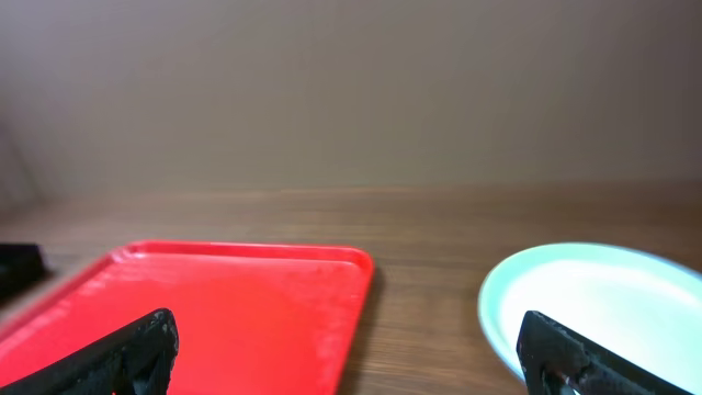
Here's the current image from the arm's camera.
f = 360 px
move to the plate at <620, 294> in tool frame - right by 24.6cm, then down by 14.3cm, then forward by 18.4cm
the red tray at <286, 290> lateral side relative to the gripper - left
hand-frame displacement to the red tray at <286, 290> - left by 7.2cm, then down by 19.6cm, then forward by 25.4cm
